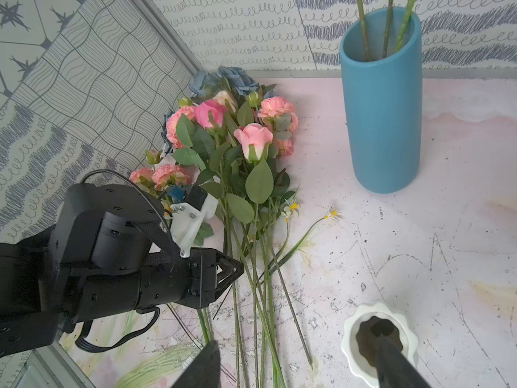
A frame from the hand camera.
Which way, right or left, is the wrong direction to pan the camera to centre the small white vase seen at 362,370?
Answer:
left
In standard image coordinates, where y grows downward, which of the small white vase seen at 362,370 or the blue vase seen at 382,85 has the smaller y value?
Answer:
the blue vase
